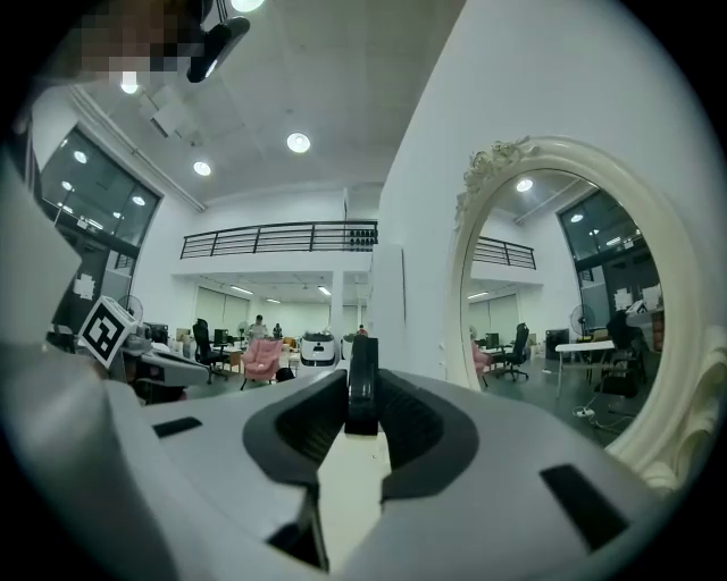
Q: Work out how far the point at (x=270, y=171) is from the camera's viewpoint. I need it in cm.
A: 409.7 cm
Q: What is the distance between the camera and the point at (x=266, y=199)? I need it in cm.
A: 442.6 cm
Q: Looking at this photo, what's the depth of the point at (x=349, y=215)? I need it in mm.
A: 5229 mm
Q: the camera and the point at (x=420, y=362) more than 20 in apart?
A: Yes
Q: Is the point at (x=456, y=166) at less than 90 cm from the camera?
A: Yes
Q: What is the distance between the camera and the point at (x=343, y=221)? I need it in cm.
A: 400.9 cm
